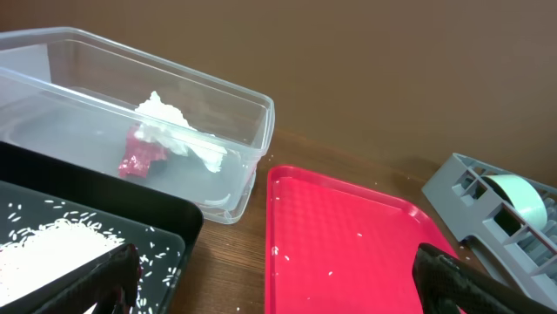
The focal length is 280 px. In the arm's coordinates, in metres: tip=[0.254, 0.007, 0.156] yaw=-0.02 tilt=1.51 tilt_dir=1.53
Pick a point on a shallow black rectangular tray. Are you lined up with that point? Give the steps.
Shallow black rectangular tray: at (37, 173)
Going straight down, the gripper lands: below the image
Offset right in the image ≈ -0.194 m
Offset up in the image ≈ 0.161 m
Image right, in the arm's axes = (cos(yaw), sin(yaw)) = (cos(-0.02), sin(-0.02)) = (1.000, -0.020)
Image up, in the arm's axes = (-sin(yaw), cos(yaw)) = (0.020, 1.000)
Move = offset right × image right + offset up × image up = -0.194 × (1.000, -0.020) + 0.161 × (0.020, 1.000) = (-0.191, 0.165) m
New position = tip + move = (0.254, 0.007) + (-0.191, 0.165) = (0.063, 0.172) m
Distance to move = √((-0.191)² + 0.165²) = 0.252 m
Lined up (within 0.02 m)? 0.252 ≥ 0.02, so no
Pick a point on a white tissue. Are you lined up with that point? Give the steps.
White tissue: at (153, 132)
Going straight down, the gripper lands: below the image
Offset right in the image ≈ -0.103 m
Offset up in the image ≈ 0.188 m
Image right, in the arm's axes = (cos(yaw), sin(yaw)) = (cos(-0.02), sin(-0.02)) = (1.000, -0.020)
Image up, in the arm's axes = (-sin(yaw), cos(yaw)) = (0.020, 1.000)
Move = offset right × image right + offset up × image up = -0.103 × (1.000, -0.020) + 0.188 × (0.020, 1.000) = (-0.099, 0.190) m
New position = tip + move = (0.254, 0.007) + (-0.099, 0.190) = (0.155, 0.197) m
Distance to move = √((-0.099)² + 0.190²) = 0.214 m
Lined up (within 0.02 m)? 0.214 ≥ 0.02, so no
